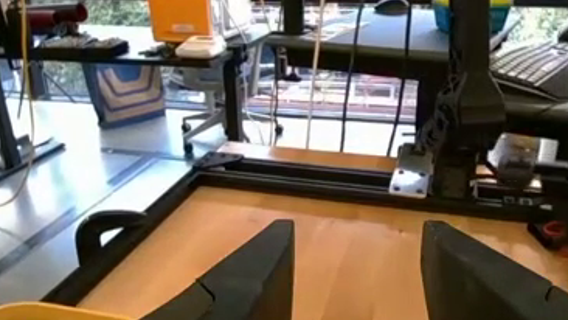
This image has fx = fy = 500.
- nearest pick (the spot at pixel (424,89), the spot at pixel (152,114)): spot at pixel (424,89)
- Euclidean the spot at pixel (14,83)–the spot at pixel (45,121) (meters): 0.45
- more remote of the spot at pixel (492,168) and the spot at pixel (179,125): spot at pixel (179,125)
- front-most of the spot at pixel (45,121), the spot at pixel (87,208): spot at pixel (87,208)
- the spot at pixel (14,83) distance from lens (meters): 3.27
